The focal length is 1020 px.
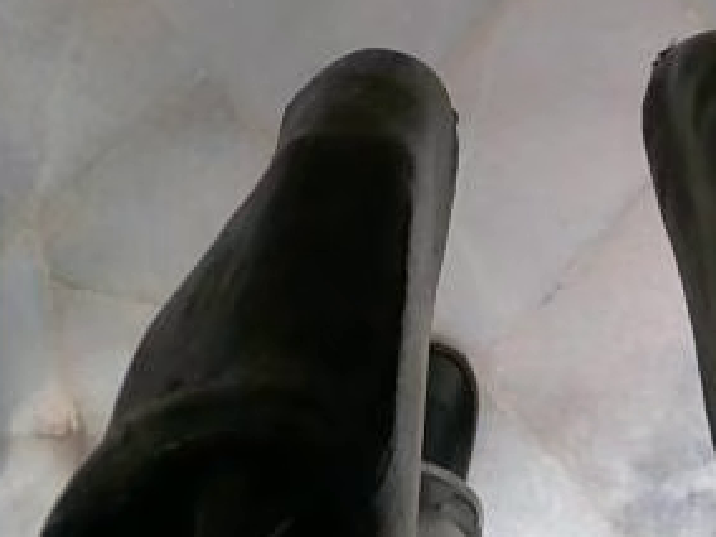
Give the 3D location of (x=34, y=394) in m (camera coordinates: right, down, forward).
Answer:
(-0.201, 0.077, 0.686)

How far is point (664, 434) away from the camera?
641 mm

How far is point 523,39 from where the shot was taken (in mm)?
622

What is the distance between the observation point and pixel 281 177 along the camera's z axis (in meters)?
0.083

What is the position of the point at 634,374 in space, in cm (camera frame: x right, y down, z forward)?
(17.5, 6.8, 63.9)

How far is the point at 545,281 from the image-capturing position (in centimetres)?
63.9

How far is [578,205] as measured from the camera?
2.067 ft

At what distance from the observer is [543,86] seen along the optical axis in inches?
24.55

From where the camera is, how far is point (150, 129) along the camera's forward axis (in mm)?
655

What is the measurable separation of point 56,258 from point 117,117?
0.316ft

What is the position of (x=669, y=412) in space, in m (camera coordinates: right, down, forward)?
(0.198, 0.093, 0.639)

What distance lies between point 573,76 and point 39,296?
362mm

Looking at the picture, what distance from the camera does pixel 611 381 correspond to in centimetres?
64.1

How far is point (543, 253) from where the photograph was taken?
25.07 inches
